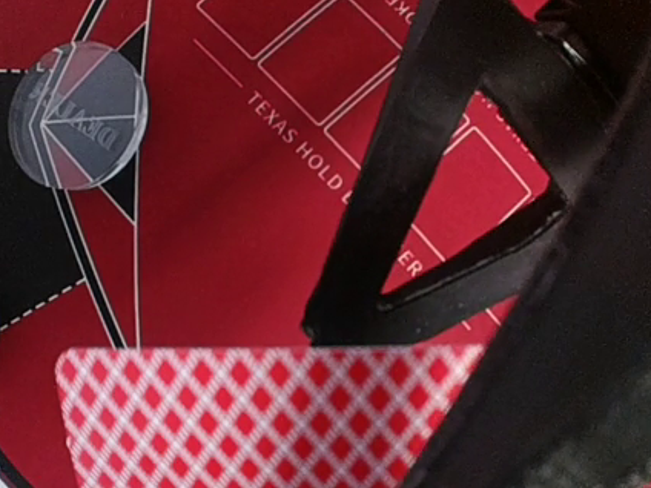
- camera-to-spot at pixel (472, 246) distance (m): 0.107
- the spot at pixel (69, 335) range from camera (m): 0.196
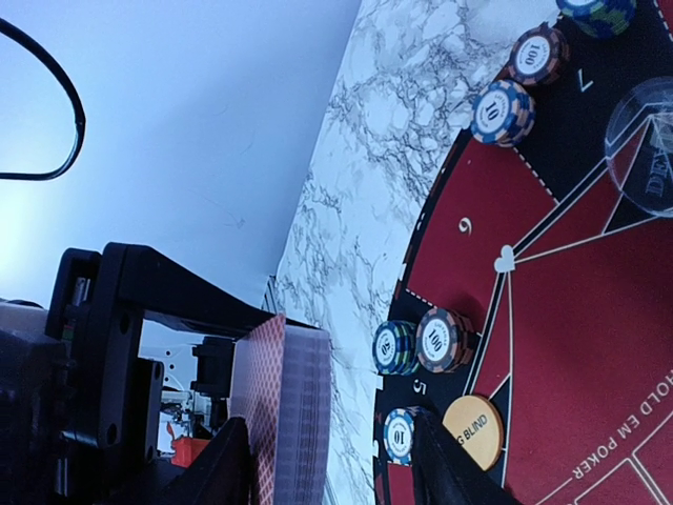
- camera-to-spot at pixel (588, 139) distance (m): 0.143
- the spot at pixel (523, 440) range from camera (m): 0.151
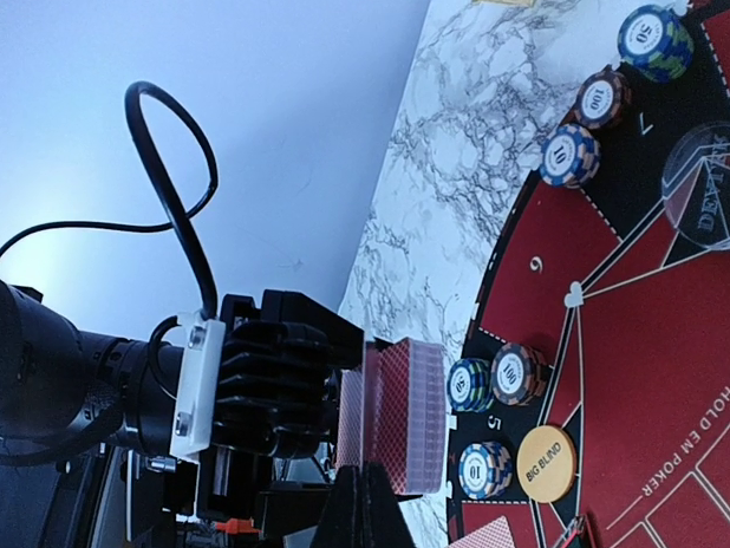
- camera-to-spot at pixel (247, 21) distance (m): 0.505
- the spot at pixel (155, 281) range from camera (m): 0.652
